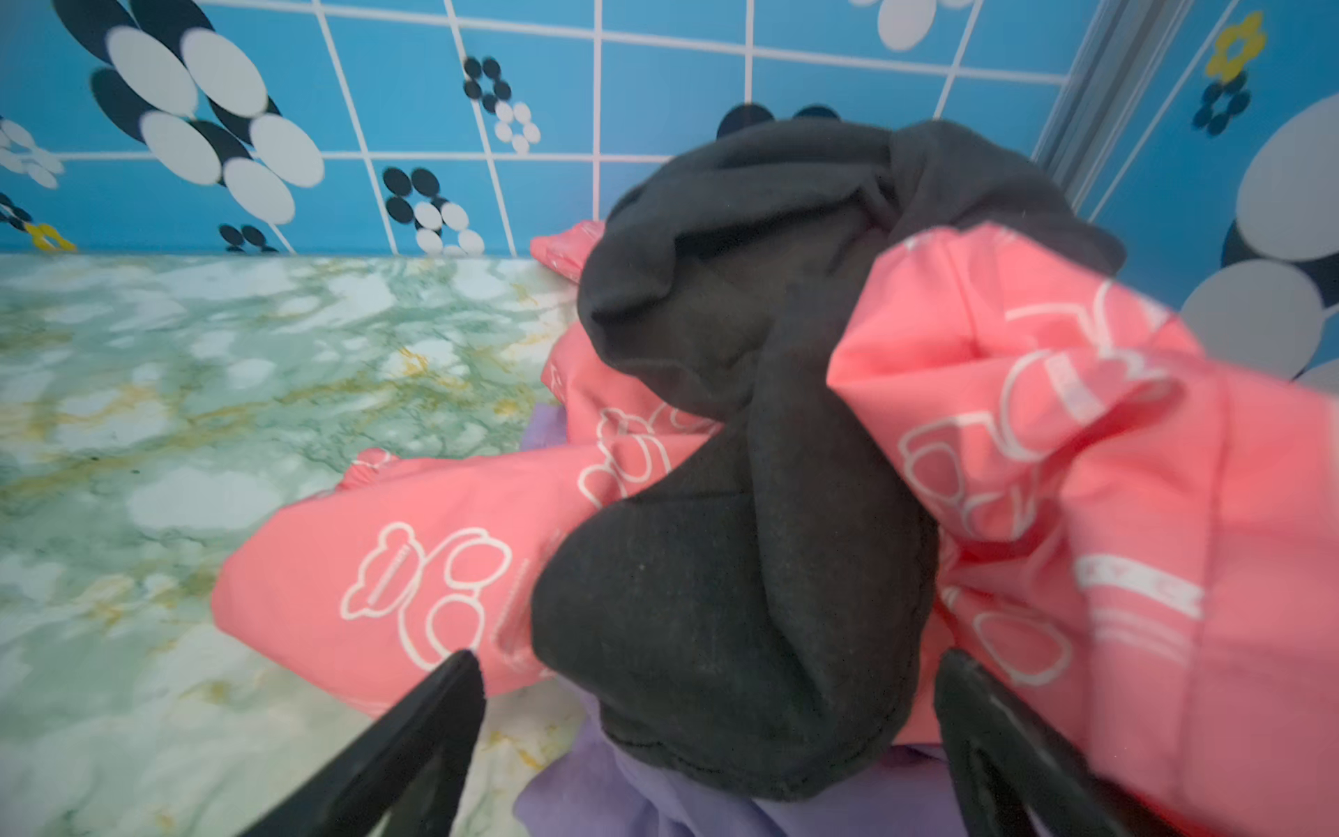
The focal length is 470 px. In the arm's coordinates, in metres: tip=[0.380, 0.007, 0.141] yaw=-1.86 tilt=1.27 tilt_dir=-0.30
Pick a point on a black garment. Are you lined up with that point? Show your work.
Black garment: at (732, 602)
Going straight down, the gripper lands at: (696, 723)
Offset right in the picture ≈ 0.010 m
Offset up in the picture ≈ 0.025 m
Picture right, in the arm's axes = (cos(yaw), sin(yaw)) = (cos(-1.86), sin(-1.86)) = (-0.285, -0.958)
Picture up, in the arm's axes = (-sin(yaw), cos(yaw)) = (0.958, -0.285)
Move = offset right × picture right + offset up × picture up = 0.010 × (-0.285, -0.958) + 0.025 × (0.958, -0.285) = (0.021, -0.017) m
Target = tip + move = (0.380, 0.007) + (0.021, -0.017) = (0.401, -0.010) m
Length of the move = √(0.021² + (-0.017)²) = 0.027 m
Lined up (within 0.02 m)? 0.027 ≥ 0.02, so no
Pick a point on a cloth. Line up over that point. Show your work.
Cloth: at (602, 794)
Going straight down, the gripper lands at: (696, 723)
Offset right in the picture ≈ -0.032 m
Offset up in the picture ≈ -0.003 m
Picture right, in the arm's axes = (cos(yaw), sin(yaw)) = (cos(-1.86), sin(-1.86)) = (-0.285, -0.958)
Picture up, in the arm's axes = (-sin(yaw), cos(yaw)) = (0.958, -0.285)
Move = offset right × picture right + offset up × picture up = -0.032 × (-0.285, -0.958) + (-0.003) × (0.958, -0.285) = (0.006, 0.032) m
Target = tip + move = (0.380, 0.007) + (0.006, 0.032) = (0.386, 0.039) m
Length of the move = √(0.006² + 0.032²) = 0.033 m
Lined up before moving (within 0.02 m)? 0.033 ≥ 0.02, so no
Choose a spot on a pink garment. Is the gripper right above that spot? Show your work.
Pink garment: at (388, 573)
Going straight down, the gripper lands at: (696, 723)
Offset right in the picture ≈ -0.104 m
Offset up in the picture ≈ 0.044 m
Picture right, in the arm's axes = (cos(yaw), sin(yaw)) = (cos(-1.86), sin(-1.86)) = (-0.285, -0.958)
Picture up, in the arm's axes = (-sin(yaw), cos(yaw)) = (0.958, -0.285)
Move = offset right × picture right + offset up × picture up = -0.104 × (-0.285, -0.958) + 0.044 × (0.958, -0.285) = (0.072, 0.087) m
Target = tip + move = (0.380, 0.007) + (0.072, 0.087) = (0.452, 0.094) m
Length of the move = √(0.072² + 0.087²) = 0.113 m
Lined up (within 0.02 m)? 0.113 ≥ 0.02, so no
